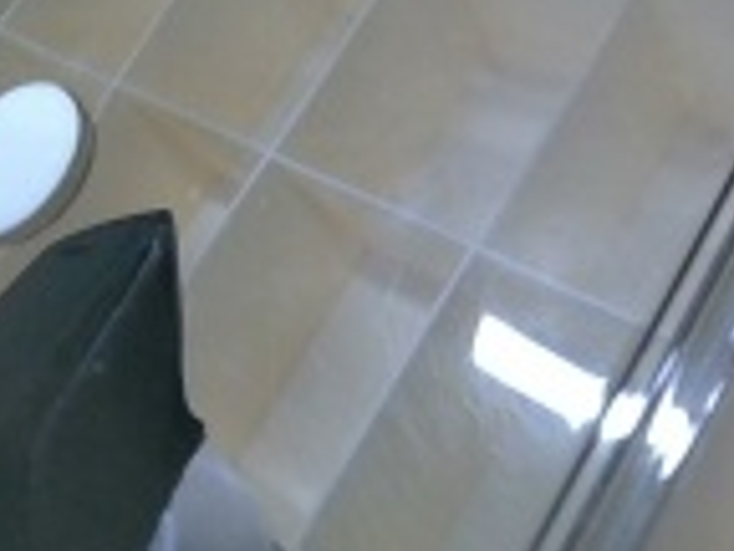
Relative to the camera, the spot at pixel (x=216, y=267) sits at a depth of 24.0 cm.
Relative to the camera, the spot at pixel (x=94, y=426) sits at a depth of 7.9 cm.
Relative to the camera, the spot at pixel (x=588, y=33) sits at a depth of 24.1 cm.
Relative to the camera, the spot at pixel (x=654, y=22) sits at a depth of 21.8 cm.
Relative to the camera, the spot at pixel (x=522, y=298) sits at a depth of 20.8 cm.
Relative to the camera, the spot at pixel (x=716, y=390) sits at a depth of 14.7 cm.
